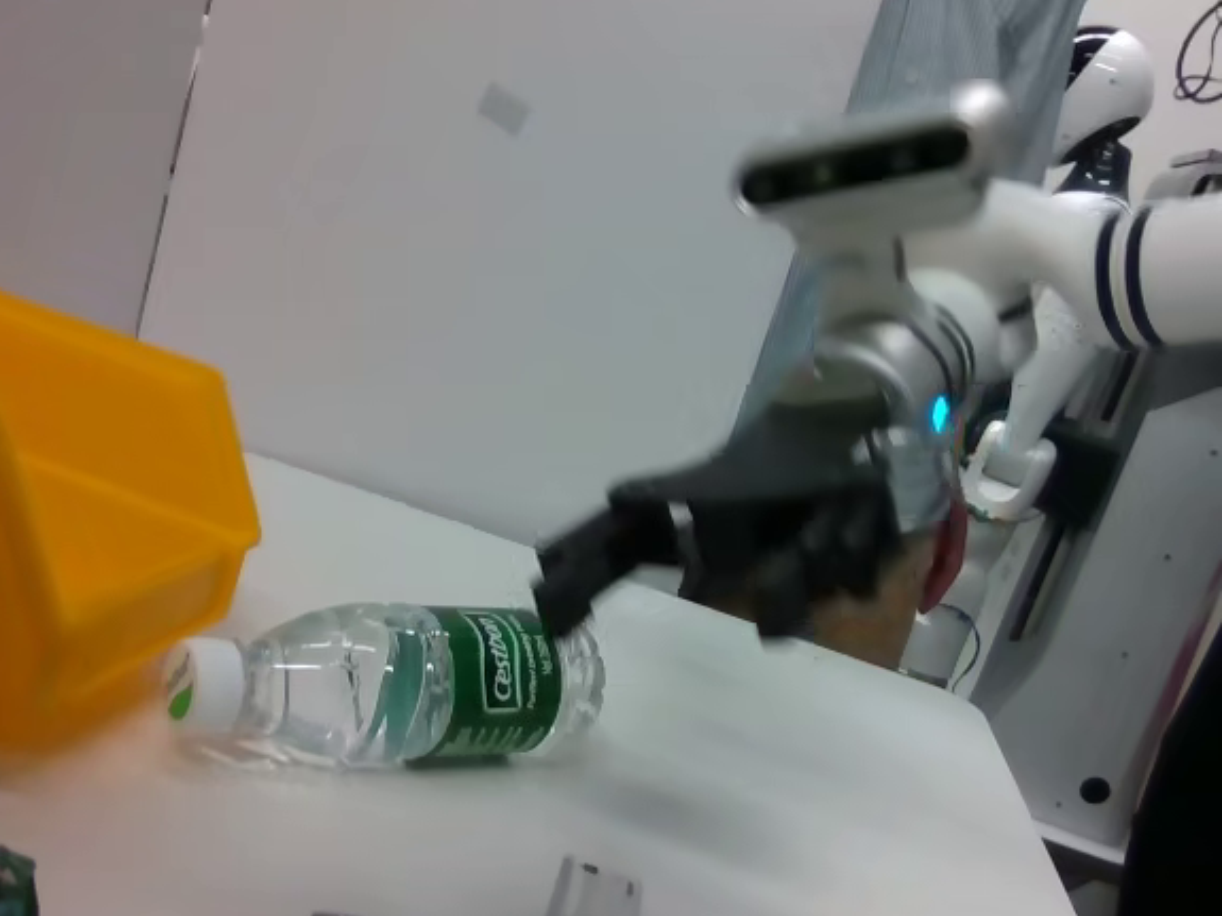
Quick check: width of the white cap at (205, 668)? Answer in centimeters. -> 2.8 cm.
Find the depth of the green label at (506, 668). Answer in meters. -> 0.506 m.
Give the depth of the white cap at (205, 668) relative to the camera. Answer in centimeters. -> 44.3 cm.
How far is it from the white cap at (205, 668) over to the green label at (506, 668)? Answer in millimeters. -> 120 mm.
